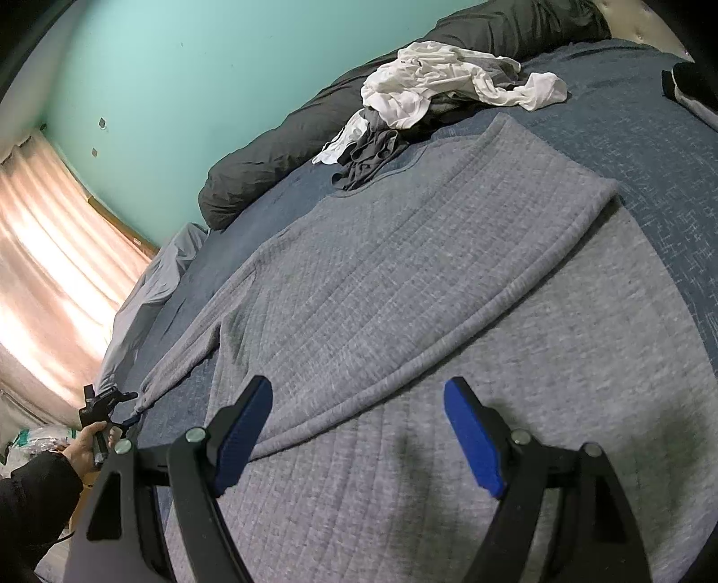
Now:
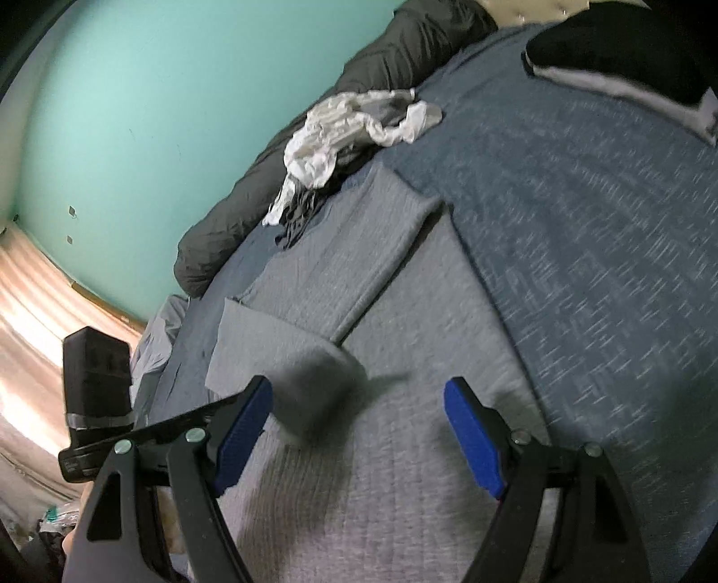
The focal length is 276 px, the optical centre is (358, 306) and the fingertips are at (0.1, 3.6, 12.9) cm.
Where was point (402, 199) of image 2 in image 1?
[560, 165]
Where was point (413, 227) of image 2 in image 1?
[595, 207]
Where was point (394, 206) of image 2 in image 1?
[545, 168]
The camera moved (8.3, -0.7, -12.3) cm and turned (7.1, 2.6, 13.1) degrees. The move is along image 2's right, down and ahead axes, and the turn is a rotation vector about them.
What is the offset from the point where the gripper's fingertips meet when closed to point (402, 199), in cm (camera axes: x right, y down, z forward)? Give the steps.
Same point in image 1: (560, 165)
Lens distortion: too large to triangulate
Depth by eye ≈ 31.5 cm
Right of the camera ≈ 5.4 cm
Down from the camera ≈ -13.0 cm
Offset = (right, down, depth) - fingertips = (5.4, -13.0, 31.5) - (0.1, 3.6, 12.9) = (5.3, -16.6, 18.6) cm
Would closing now pinch that exact spot? no
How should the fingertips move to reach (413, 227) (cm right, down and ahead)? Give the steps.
Same point in image 1: (595, 207)
Lens distortion: too large to triangulate
Depth by eye ≈ 26.9 cm
Right of the camera ≈ 5.6 cm
Down from the camera ≈ -8.1 cm
Offset = (right, down, depth) - fingertips = (5.6, -8.1, 26.9) - (0.1, 3.6, 12.9) = (5.5, -11.7, 14.0) cm
Would closing now pinch that exact spot? no
